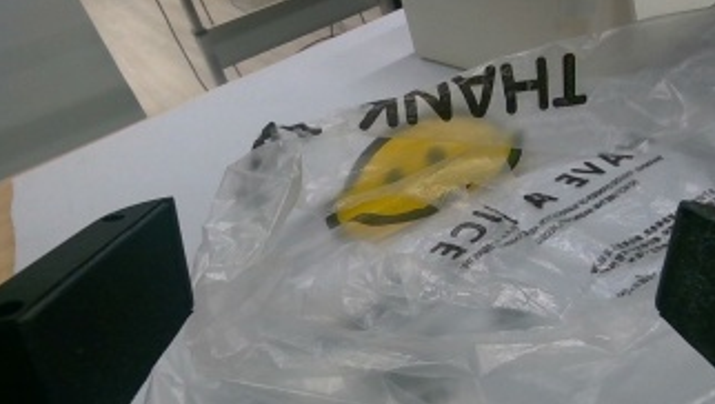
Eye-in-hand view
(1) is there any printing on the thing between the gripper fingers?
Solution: Yes, there's printing on it.
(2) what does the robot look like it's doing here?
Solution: It looks like it's positioning an open gripper to handle a plastic bag.
(3) I need the depth offset of point (300, 96) relative to the bag at (498, 294), please. Measure in millimeters. Number only.
Solution: 222
(4) Between the bag at (498, 294) and point (214, 234), what's the distance? Measure in millimeters. Number only.
Solution: 122
(5) Which of point (405, 143) and point (354, 65) is the camera farther from?
Solution: point (354, 65)
(6) Compute the depth of point (693, 358) in camera coordinates. Measure in millimeters. Number only.
Solution: 150
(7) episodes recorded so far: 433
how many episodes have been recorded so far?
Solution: 433 episodes have been recorded so far.
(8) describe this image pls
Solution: A crumpled clear plastic bag with a yellow smiley and black lettering lies on a white surface, with two black gripper fingers at the left and right edges.
